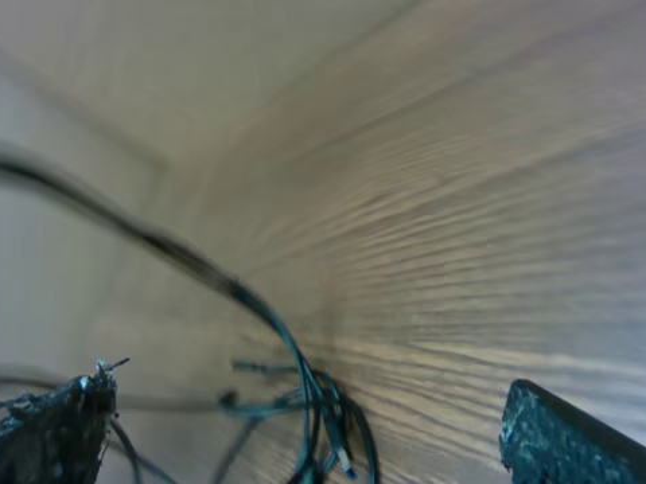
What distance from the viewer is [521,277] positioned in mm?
233

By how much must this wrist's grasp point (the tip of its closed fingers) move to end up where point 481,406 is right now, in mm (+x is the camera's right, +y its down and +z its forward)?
(81, 47, 123)

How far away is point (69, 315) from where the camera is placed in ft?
3.078

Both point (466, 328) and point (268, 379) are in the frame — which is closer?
point (466, 328)

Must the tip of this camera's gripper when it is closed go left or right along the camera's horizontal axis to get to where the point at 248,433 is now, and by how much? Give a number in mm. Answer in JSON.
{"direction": "left", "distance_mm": 57}

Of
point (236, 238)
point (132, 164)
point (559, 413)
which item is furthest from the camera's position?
point (132, 164)

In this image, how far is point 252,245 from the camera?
0.500 m

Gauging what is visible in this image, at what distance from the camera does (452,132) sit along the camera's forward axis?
0.328 metres

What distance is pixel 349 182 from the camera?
0.406 m

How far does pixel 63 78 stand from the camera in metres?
0.871

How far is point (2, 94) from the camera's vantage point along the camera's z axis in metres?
0.894

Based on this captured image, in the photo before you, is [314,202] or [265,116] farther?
[265,116]

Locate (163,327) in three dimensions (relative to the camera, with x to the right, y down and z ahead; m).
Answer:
(-0.218, 0.117, 0.592)

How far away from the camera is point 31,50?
2.678ft

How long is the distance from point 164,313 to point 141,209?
0.525m

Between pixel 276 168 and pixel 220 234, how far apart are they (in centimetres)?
12.4

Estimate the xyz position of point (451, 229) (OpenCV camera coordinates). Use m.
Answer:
(0.083, -0.008, 0.286)

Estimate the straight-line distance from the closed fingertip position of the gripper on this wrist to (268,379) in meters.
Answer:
0.279

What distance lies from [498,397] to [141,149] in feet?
3.345

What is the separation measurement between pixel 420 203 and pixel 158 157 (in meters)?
0.880

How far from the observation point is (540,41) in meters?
0.303

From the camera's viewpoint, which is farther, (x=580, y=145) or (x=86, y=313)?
(x=86, y=313)

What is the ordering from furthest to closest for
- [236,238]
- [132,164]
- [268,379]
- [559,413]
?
[132,164]
[236,238]
[268,379]
[559,413]

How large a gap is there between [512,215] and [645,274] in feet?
0.252

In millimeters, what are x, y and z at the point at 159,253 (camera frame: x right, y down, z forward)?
(-295, 20, 780)

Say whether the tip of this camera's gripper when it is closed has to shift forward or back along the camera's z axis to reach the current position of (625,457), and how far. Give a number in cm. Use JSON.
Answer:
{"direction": "back", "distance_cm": 3.2}

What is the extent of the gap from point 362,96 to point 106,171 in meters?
0.776
